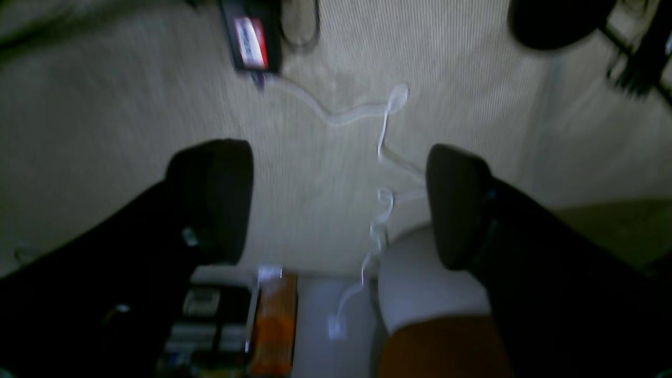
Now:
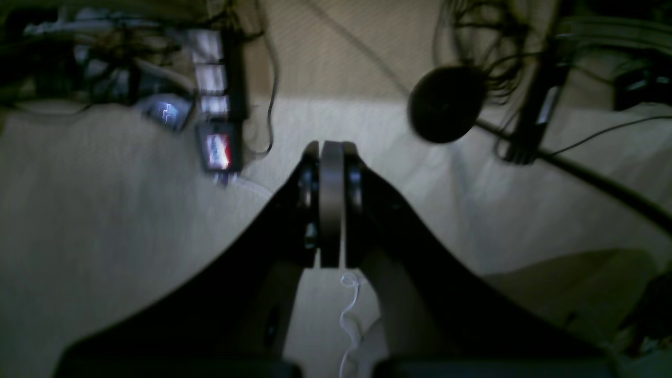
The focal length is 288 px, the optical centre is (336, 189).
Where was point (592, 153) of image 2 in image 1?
out of view
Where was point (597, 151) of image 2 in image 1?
out of view
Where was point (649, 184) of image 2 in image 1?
out of view
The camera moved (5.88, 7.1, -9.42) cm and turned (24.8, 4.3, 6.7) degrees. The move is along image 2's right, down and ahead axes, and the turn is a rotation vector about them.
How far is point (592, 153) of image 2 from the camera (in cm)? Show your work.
In image 1: out of view, so can't triangulate
Estimated depth ~ 69.1 cm
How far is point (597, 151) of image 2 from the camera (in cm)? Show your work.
In image 1: out of view, so can't triangulate
Estimated depth ~ 69.2 cm
